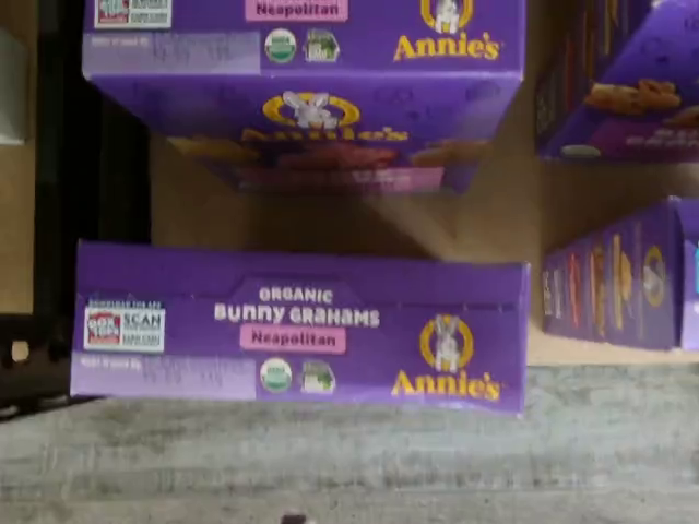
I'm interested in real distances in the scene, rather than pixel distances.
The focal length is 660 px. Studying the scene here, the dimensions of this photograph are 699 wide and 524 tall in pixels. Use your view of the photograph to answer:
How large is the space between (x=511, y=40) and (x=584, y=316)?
0.466 ft

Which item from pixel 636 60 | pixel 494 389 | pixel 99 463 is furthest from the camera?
pixel 99 463

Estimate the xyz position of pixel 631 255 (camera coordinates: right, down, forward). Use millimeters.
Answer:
(95, -6, 230)

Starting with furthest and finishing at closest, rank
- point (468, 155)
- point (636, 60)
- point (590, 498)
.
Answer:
point (590, 498) → point (468, 155) → point (636, 60)

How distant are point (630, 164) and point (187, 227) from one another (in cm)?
26.8

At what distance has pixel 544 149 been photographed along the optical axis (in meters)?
0.375

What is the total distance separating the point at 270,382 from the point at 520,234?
23.7cm

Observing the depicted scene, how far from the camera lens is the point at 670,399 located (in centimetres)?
44.4

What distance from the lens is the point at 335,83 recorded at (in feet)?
0.681

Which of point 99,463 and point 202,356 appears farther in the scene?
point 99,463

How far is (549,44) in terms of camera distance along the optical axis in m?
0.395

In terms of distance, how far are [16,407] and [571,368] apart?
34.0cm

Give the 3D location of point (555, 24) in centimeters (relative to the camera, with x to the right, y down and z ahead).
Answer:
(11.7, -14.9, 39.6)

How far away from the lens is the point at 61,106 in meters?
0.350

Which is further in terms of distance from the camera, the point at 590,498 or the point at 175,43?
the point at 590,498

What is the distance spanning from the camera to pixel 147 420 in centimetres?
47.7

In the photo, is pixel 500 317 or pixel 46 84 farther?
pixel 46 84

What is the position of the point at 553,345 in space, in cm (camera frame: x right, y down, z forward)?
(11.4, 4.2, 38.7)

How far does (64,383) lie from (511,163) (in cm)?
27.0

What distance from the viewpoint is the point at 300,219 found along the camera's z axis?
1.318 ft

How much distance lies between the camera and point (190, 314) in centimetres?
19.7

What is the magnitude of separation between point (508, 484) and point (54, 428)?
0.326 m

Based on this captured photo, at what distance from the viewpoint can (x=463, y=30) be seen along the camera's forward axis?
0.198m
